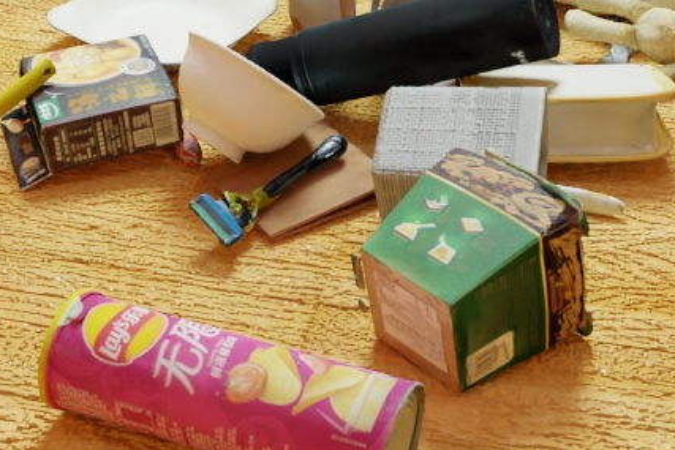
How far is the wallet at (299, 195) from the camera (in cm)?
107.2
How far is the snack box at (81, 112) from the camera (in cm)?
111.0
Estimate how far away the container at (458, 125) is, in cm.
101.5
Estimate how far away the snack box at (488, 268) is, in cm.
90.2
